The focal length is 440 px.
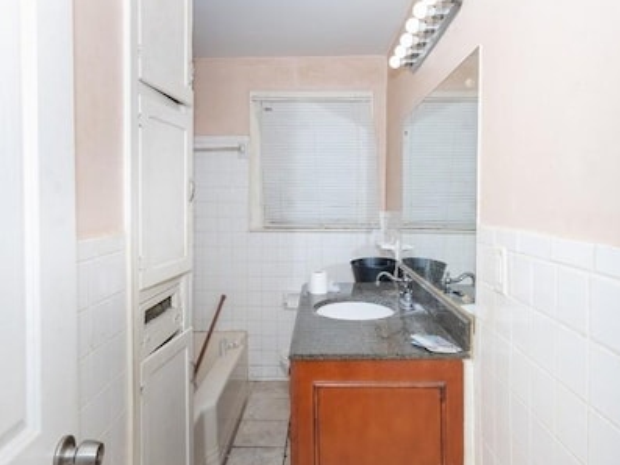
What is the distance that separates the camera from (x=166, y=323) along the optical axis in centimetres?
154

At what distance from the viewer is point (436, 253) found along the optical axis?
6.05ft

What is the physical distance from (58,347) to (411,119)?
193cm

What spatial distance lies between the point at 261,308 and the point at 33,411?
2583mm

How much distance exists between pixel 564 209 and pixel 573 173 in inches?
3.0

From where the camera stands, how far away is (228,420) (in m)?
2.48

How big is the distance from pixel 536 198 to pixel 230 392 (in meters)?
2.07

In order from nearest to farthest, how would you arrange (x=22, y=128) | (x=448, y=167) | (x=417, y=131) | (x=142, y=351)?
(x=22, y=128) → (x=142, y=351) → (x=448, y=167) → (x=417, y=131)

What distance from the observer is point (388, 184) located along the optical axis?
3.07 meters

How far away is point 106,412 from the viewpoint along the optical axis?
115cm

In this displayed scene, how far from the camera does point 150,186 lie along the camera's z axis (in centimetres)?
138

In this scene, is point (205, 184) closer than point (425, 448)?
No

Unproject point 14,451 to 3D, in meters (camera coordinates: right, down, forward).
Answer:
(-0.39, 0.29, 0.63)

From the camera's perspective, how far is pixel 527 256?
101cm

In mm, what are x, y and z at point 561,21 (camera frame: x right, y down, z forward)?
(506, -425, 840)

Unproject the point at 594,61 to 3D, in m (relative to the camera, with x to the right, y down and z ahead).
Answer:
(0.50, -0.30, 0.74)

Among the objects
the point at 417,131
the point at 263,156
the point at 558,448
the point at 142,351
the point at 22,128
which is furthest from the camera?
the point at 263,156

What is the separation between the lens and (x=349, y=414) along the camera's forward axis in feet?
4.74

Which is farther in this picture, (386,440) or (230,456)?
(230,456)

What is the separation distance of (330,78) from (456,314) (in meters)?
2.16

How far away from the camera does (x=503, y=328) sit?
45.5 inches

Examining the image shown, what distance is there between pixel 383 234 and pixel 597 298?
94.7 inches

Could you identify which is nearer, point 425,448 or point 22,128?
point 22,128
